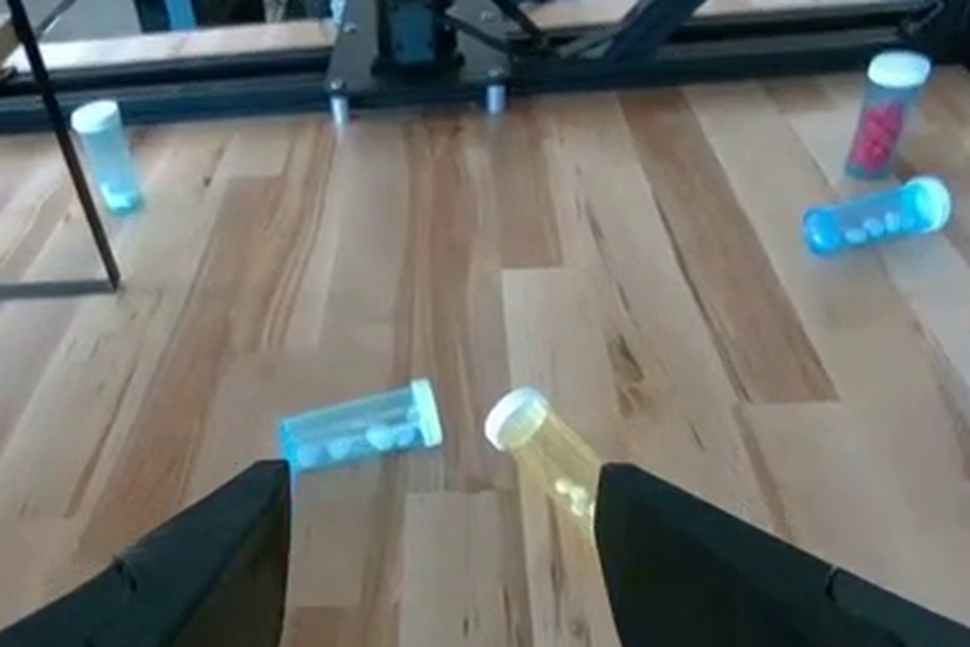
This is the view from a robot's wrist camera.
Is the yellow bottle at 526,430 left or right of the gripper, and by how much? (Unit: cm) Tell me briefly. 4.4 centimeters right, more or less.
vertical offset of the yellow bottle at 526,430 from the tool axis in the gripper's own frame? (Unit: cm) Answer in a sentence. Move 7.7 centimeters down.
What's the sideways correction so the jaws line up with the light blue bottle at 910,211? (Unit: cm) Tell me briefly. 24.6 centimeters right, roughly.
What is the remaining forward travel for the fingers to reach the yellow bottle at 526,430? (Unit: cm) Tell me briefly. 19.0 centimeters or so.
